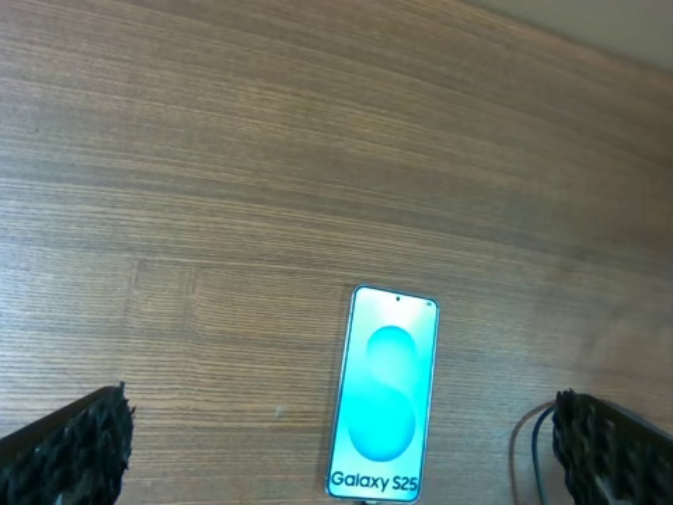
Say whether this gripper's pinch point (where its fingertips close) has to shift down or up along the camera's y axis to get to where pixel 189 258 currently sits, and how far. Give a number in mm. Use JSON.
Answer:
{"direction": "up", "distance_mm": 30}

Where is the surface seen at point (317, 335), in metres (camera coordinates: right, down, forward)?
(-0.013, 0.060, 0.329)

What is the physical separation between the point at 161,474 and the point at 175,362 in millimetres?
68

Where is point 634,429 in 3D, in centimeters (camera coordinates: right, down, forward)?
(5.0, 3.0, 7.4)

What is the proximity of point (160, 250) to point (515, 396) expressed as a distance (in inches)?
11.62

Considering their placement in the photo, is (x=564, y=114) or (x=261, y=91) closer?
(x=261, y=91)

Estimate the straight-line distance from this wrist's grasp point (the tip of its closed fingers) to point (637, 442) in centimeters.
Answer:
5.3

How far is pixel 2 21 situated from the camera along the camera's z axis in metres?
0.311

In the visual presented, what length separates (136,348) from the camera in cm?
29.4

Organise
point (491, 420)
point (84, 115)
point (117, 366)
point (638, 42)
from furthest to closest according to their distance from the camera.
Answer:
point (638, 42) → point (491, 420) → point (84, 115) → point (117, 366)

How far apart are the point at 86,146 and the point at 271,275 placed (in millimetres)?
151

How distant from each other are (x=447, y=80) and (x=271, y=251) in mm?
229

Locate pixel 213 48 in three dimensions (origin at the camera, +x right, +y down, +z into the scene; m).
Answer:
(-0.094, -0.156, 0.351)

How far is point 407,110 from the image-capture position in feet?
1.280

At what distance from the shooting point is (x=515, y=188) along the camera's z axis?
1.336 ft

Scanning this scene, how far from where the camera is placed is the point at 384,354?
1.088 ft

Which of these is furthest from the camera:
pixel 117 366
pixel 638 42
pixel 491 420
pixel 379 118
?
pixel 638 42

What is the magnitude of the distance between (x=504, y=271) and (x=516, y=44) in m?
0.234

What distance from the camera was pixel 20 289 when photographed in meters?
0.282

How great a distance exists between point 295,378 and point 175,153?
0.180 m

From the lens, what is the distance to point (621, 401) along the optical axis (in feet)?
1.295

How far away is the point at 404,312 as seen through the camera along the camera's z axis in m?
0.342

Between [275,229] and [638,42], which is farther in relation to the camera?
[638,42]

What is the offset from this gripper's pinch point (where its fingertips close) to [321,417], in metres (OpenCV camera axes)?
(-0.012, 0.081, 0.223)

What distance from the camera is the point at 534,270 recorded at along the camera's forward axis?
0.395 m

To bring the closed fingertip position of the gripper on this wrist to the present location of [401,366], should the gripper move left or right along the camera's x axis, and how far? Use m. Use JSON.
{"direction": "right", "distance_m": 0.046}

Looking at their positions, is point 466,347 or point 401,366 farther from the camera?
point 466,347
